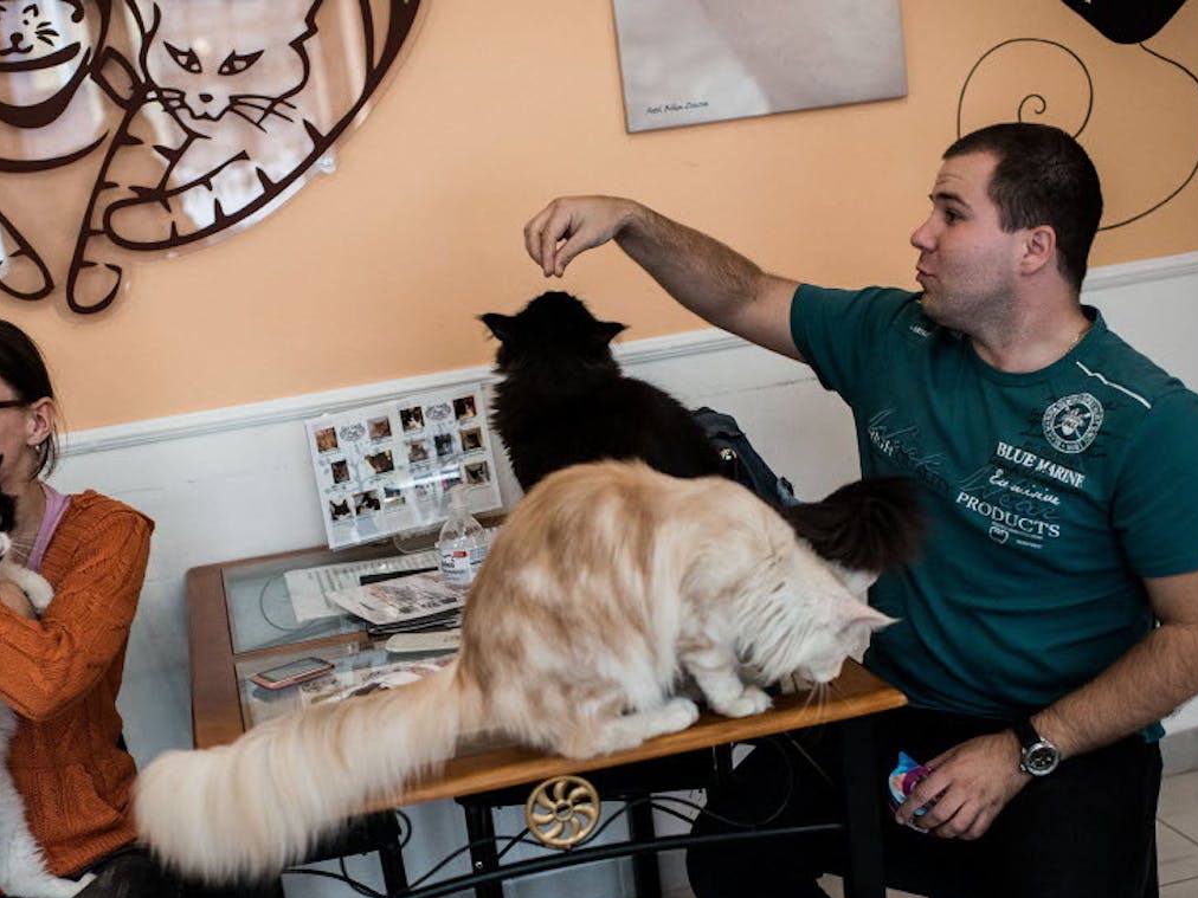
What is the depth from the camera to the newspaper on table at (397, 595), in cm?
195.3
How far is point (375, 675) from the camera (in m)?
1.655
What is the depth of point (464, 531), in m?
2.008
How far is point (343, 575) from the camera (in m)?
2.168
